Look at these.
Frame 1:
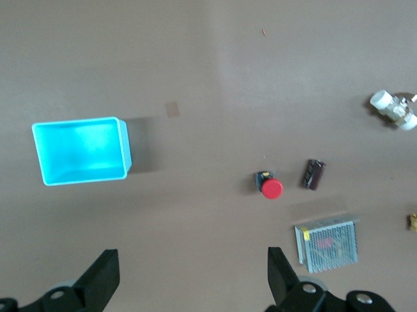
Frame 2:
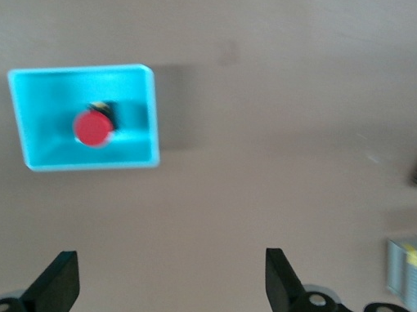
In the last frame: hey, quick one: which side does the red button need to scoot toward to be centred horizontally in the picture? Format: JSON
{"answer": "right"}
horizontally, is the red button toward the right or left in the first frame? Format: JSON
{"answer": "right"}
